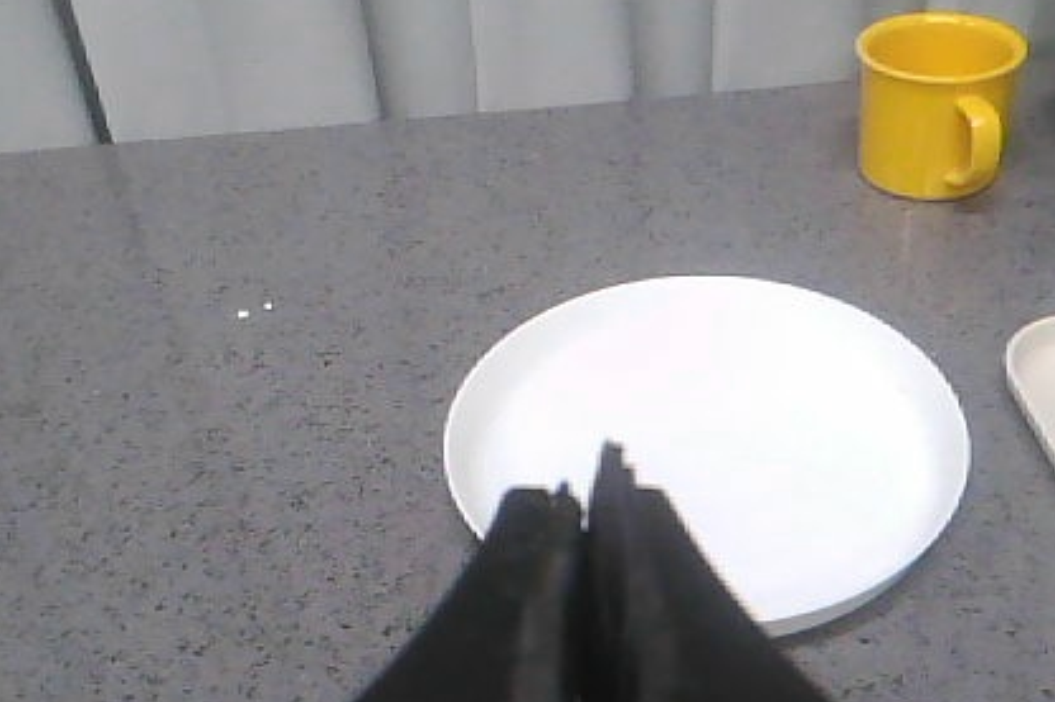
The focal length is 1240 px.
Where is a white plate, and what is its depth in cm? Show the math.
Pixel: (795, 424)
Edges: (484, 358), (950, 515)
Span in pixels = sqrt((950 - 484)**2 + (515 - 358)**2) = 492 px
Physical span ~ 18.5 cm
Depth = focal length * physical span / span in pixels = 1240 * 18.5 / 492 = 46.6 cm
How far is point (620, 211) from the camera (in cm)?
61.0
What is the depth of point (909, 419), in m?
0.458
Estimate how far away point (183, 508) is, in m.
0.456
